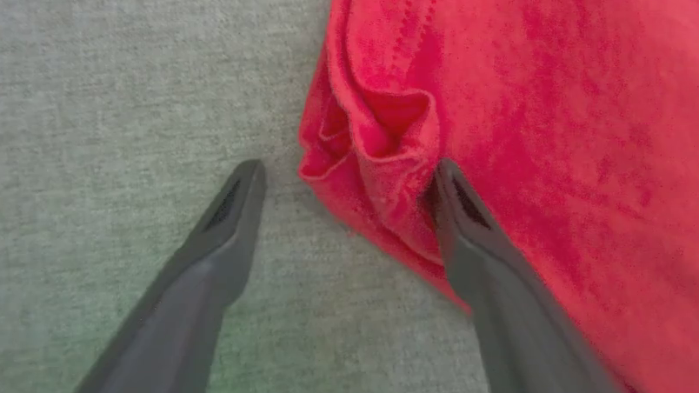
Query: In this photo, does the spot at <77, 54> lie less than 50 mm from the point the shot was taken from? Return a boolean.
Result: false
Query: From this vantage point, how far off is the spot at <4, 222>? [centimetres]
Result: Roughly 9.4 cm.
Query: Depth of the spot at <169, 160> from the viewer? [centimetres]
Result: The spot at <169, 160> sits about 9.7 cm away.
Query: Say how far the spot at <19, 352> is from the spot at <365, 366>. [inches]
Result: About 3.1 in, straight-line.
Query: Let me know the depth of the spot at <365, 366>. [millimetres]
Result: The depth is 102 mm.
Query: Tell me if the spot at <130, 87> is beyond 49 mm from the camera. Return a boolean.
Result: true
